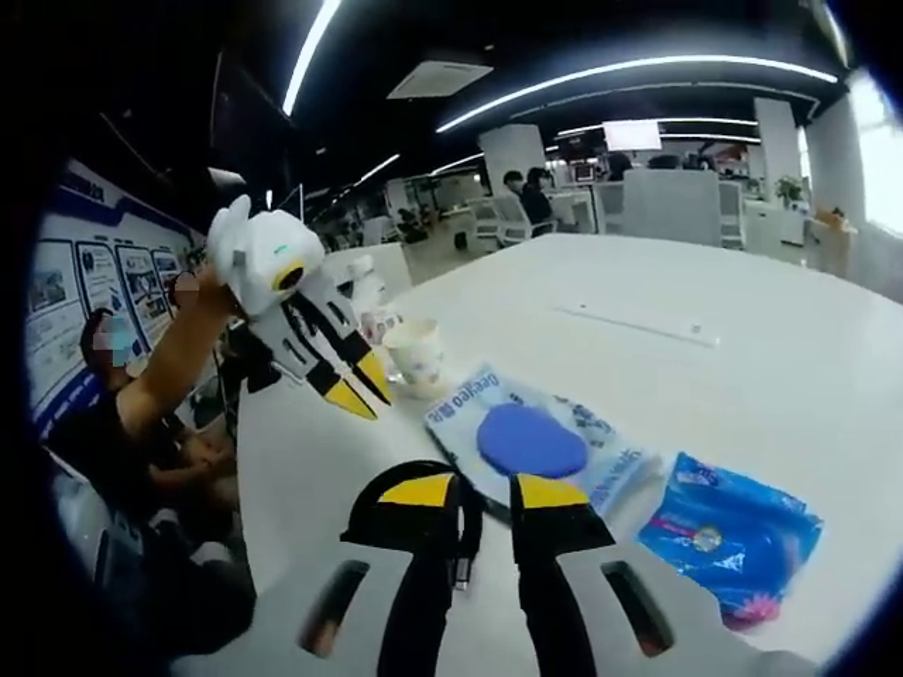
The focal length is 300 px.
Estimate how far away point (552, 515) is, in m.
0.078
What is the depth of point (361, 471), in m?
0.281
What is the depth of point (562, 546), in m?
0.062
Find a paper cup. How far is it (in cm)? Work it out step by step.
Location: (421, 344)
Endpoints: (397, 365), (443, 353)
Span in the image = √((443 - 397)² + (365 - 353)²) = 48 px
Physical span ≈ 5.6 cm
Depth = focal length · physical span / span in the image = 300 · 5.6 / 48 = 35.0 cm
